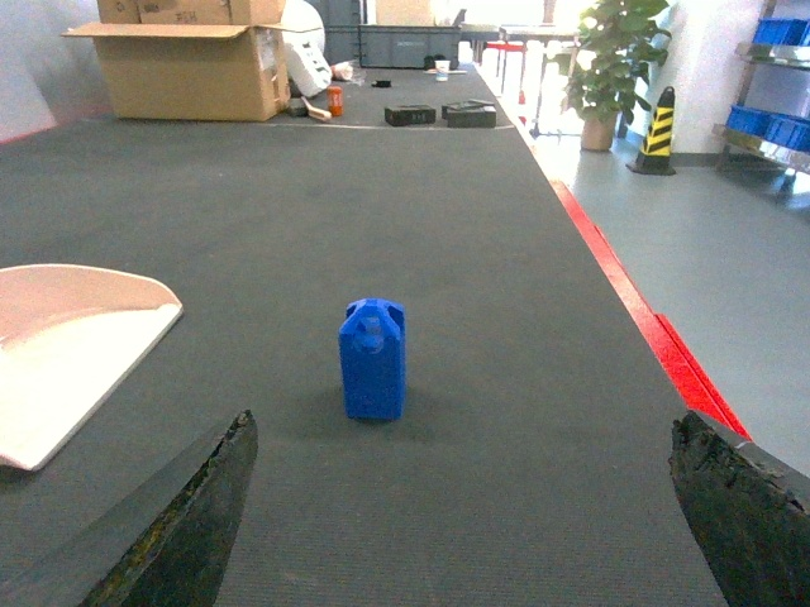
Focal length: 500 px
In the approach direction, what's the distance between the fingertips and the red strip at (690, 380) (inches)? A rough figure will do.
11
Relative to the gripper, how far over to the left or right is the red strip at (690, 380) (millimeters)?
238 right
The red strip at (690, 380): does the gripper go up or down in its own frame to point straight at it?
down
